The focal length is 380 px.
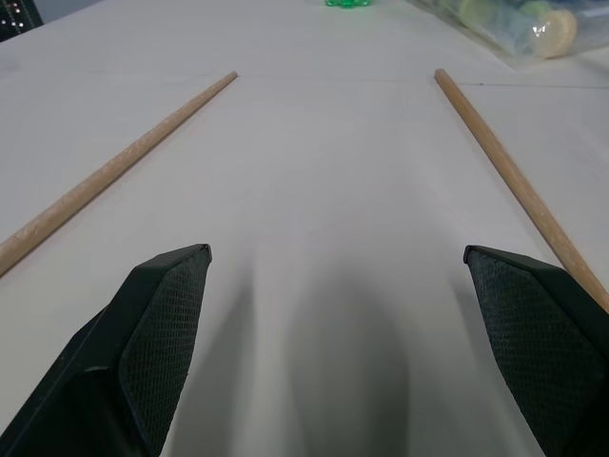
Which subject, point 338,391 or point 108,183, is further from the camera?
point 108,183

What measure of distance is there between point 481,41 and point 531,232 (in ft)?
0.877

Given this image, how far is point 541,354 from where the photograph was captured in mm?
70

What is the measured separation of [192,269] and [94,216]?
8.9 centimetres

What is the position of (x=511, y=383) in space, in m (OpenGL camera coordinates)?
(0.045, -0.033, -0.080)

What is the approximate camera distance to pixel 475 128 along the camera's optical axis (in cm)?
21.2

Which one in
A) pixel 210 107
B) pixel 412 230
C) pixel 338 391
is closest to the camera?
pixel 338 391

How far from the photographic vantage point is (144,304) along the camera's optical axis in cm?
6.6

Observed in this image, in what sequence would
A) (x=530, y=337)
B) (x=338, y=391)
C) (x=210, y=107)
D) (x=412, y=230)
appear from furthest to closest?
(x=210, y=107) > (x=412, y=230) > (x=338, y=391) > (x=530, y=337)

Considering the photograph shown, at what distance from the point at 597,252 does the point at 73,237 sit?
0.198 metres

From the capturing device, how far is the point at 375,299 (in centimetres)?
12.3

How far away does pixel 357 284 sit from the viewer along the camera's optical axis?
0.418ft

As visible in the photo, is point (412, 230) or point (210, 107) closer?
point (412, 230)

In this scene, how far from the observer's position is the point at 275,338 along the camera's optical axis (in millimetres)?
114

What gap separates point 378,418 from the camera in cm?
9.6

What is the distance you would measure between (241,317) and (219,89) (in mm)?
190

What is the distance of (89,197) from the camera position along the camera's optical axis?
164mm

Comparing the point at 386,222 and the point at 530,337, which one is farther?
the point at 386,222

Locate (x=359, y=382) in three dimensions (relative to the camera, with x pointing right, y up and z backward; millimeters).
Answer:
(15, -41, -103)

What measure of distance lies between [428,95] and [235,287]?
0.632 ft

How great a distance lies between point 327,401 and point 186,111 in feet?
0.626

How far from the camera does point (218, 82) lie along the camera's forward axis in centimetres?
26.4

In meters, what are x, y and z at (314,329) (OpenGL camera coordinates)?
(0.003, -0.030, -0.115)
